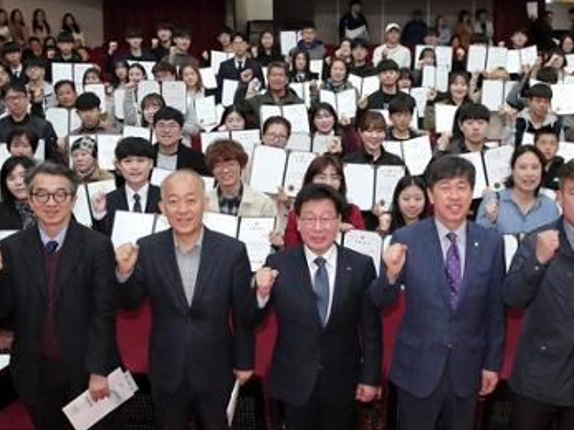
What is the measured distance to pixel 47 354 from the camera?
2.80 meters

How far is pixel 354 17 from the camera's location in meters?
12.8

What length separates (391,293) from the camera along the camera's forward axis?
2.43 m

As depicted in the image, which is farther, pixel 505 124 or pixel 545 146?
pixel 505 124

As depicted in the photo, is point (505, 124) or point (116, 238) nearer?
point (116, 238)

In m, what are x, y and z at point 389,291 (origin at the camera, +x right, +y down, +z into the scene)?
(0.40, 0.30, 2.43)

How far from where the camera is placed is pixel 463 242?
254cm

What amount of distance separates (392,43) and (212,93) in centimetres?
269

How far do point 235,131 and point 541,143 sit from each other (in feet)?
7.90

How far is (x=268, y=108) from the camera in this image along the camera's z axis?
20.1 ft

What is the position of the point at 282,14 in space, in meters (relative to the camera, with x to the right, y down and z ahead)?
(-0.08, -4.65, 14.98)

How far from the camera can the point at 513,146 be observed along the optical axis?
16.6ft

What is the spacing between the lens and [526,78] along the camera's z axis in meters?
7.23

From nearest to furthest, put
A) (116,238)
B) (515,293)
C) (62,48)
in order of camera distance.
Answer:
(515,293), (116,238), (62,48)

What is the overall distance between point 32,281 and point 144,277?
1.54ft

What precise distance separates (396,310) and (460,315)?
2.23 ft

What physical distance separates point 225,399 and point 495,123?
4.20m

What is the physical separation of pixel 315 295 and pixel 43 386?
126cm

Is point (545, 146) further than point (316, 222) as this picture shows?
Yes

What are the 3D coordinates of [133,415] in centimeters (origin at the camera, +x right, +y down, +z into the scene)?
(-83, 109, 351)

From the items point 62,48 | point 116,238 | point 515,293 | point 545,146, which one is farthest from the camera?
point 62,48

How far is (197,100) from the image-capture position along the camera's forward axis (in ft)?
21.8

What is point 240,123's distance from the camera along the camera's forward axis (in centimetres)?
549
